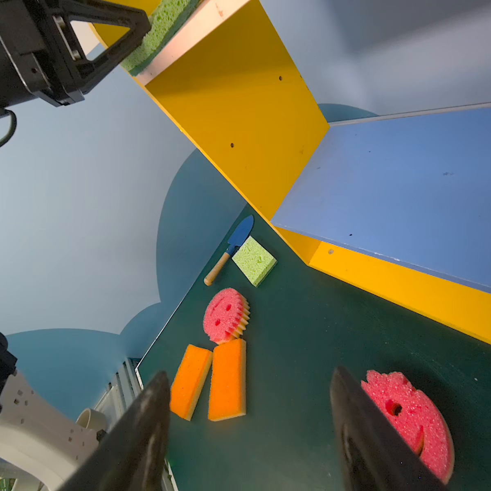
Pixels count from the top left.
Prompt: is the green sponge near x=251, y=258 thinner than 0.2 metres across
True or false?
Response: True.

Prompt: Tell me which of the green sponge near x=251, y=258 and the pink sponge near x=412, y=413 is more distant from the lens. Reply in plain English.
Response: Looking at the green sponge near x=251, y=258 and the pink sponge near x=412, y=413, the one further back is the green sponge.

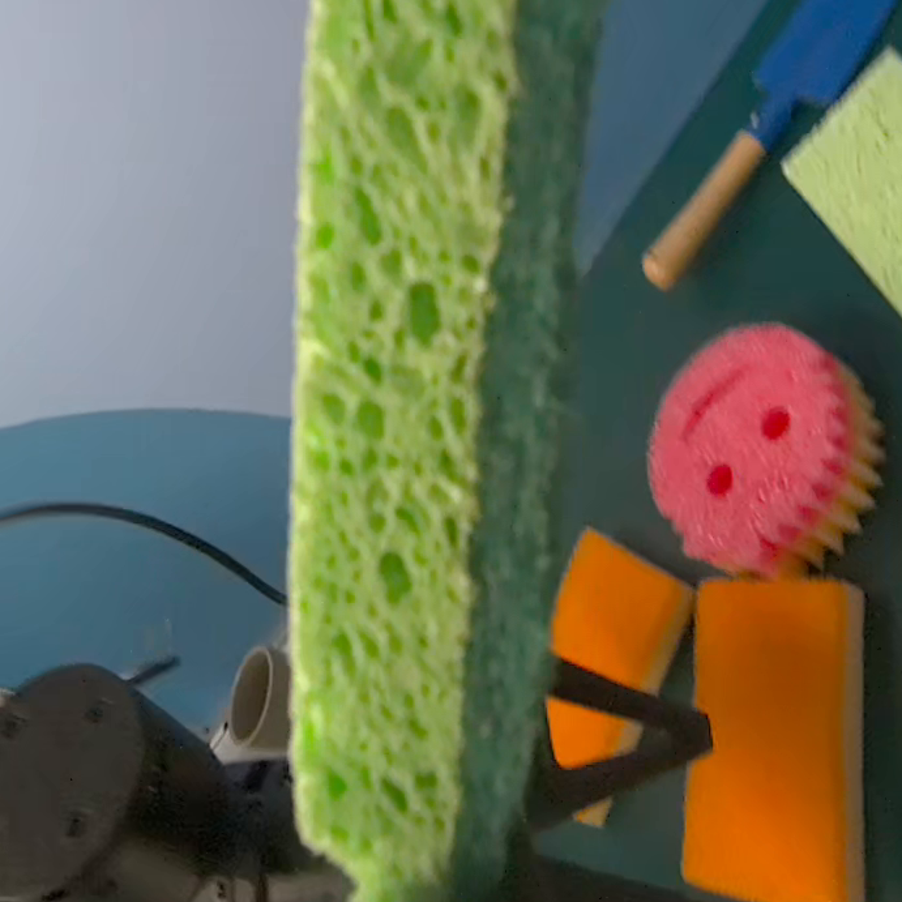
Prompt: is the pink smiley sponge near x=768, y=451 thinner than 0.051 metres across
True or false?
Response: False.

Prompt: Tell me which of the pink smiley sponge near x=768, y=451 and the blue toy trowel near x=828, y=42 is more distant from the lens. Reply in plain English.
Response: Looking at the pink smiley sponge near x=768, y=451 and the blue toy trowel near x=828, y=42, the one further back is the blue toy trowel.

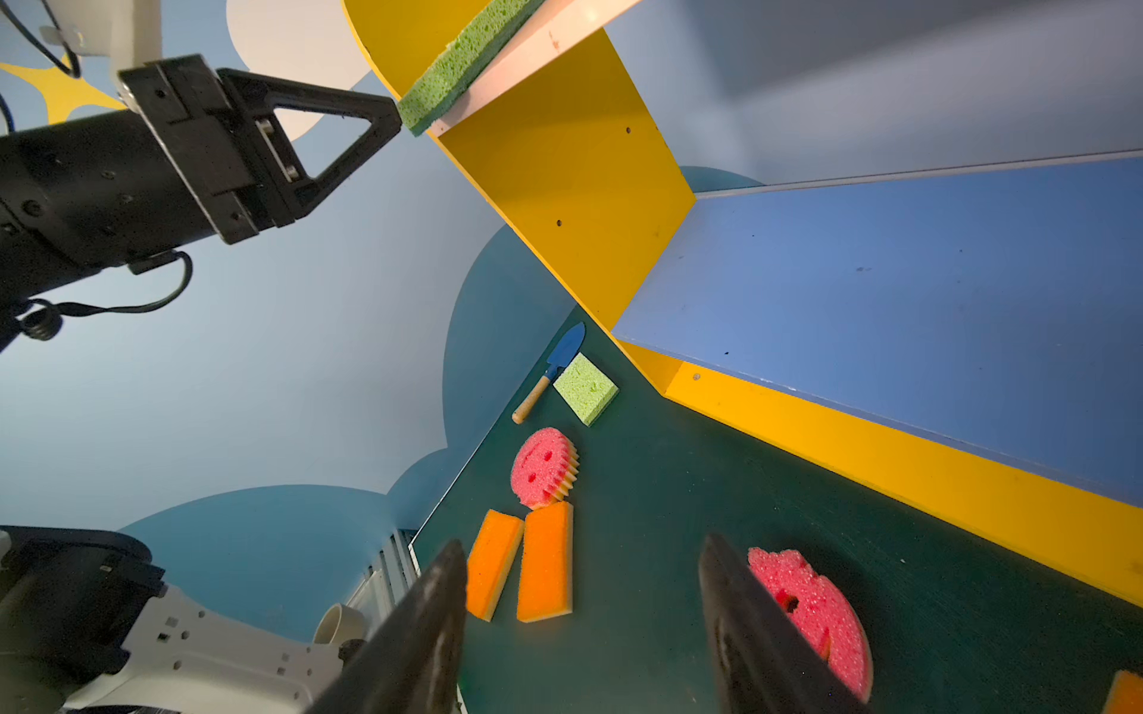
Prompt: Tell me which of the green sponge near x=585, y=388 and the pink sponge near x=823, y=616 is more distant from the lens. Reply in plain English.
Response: Looking at the green sponge near x=585, y=388 and the pink sponge near x=823, y=616, the one further back is the green sponge.

